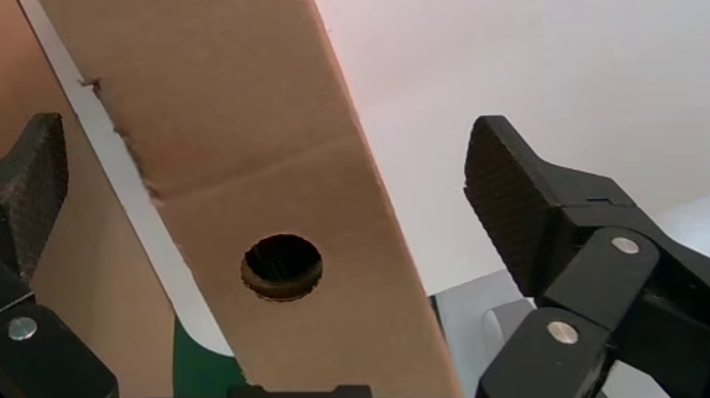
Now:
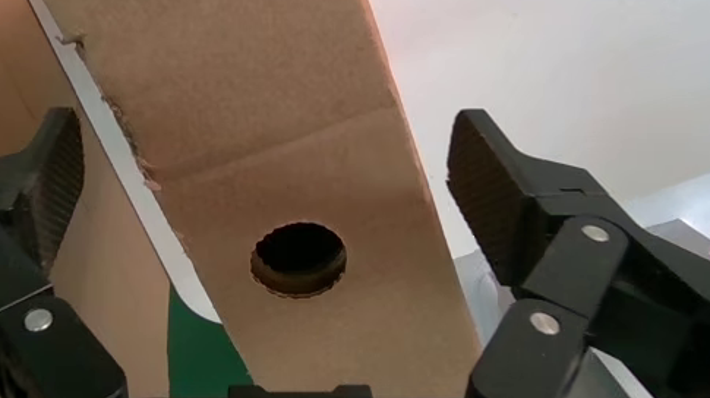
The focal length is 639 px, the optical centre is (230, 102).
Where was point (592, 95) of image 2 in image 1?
[573, 128]
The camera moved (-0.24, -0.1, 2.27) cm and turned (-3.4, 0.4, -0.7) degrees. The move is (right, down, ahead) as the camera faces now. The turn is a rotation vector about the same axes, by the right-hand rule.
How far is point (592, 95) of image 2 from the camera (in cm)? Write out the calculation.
In image 1: (573, 128)
Lens distortion: small
With the camera's turn undone = (573, 128) rotated by (3.4, -0.4, 0.7) degrees = (567, 94)
Parallax in x = 567 - 592 = -25 px
Pixels from centre = 567 - 230 = 337 px
Depth = (focal length · move right - pixels from centre · move ahead) / parallax = (639 · (-0.24) - 337 · 2.27) / (-25) = (-153.36 - 764.99) / (-25) = -918.35 / (-25) = 36.7 cm
